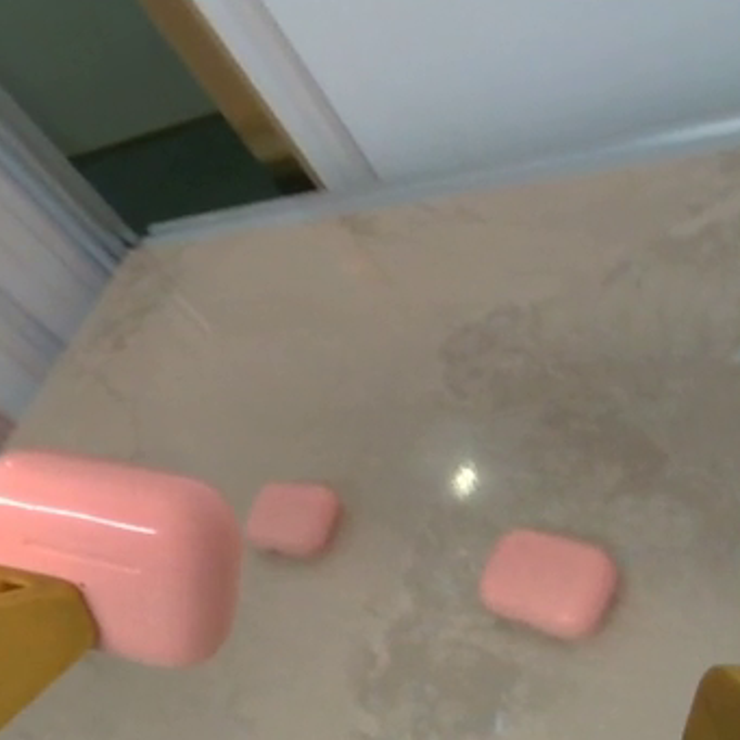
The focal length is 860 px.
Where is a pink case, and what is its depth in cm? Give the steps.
Pixel: (148, 541)
Edges: (91, 613), (123, 465)
Apparent span = √((123 - 91)² + (613 - 465)²) = 151 px
Actual span ≈ 3.1 cm
Depth = focal length · actual span / apparent span = 860 · 3.1 / 151 = 17.7 cm
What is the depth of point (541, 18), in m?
0.609
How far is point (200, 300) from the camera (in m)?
0.772
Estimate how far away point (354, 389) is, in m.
0.575
